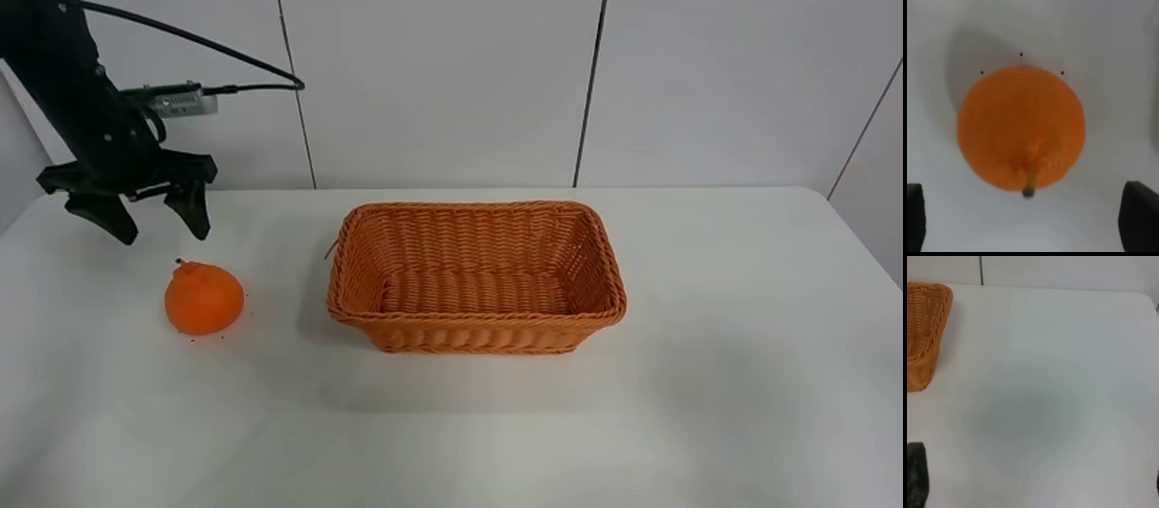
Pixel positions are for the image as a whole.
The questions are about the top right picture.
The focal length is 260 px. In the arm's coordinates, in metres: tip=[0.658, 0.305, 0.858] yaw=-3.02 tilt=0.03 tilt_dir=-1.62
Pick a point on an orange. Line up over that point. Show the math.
Orange: at (1021, 126)
Going straight down, the gripper lands at: (1018, 155)
Error right in the picture ≈ 0.002 m
Error up in the picture ≈ 0.015 m
Picture right, in the arm's axes = (cos(yaw), sin(yaw)) = (cos(-3.02), sin(-3.02)) = (-0.993, -0.121)
Picture up, in the arm's axes = (-sin(yaw), cos(yaw)) = (0.121, -0.993)
Move = error right * picture right + error up * picture up = 0.002 * (-0.993, -0.121) + 0.015 * (0.121, -0.993) = (0.000, -0.015) m
Goal = tip + move = (0.658, 0.305) + (0.000, -0.015) = (0.658, 0.290) m
Distance to move = sqrt(0.000^2 + (-0.015)^2) = 0.015 m
Already lined up (within 0.02 m)? 0.015 < 0.02, so yes
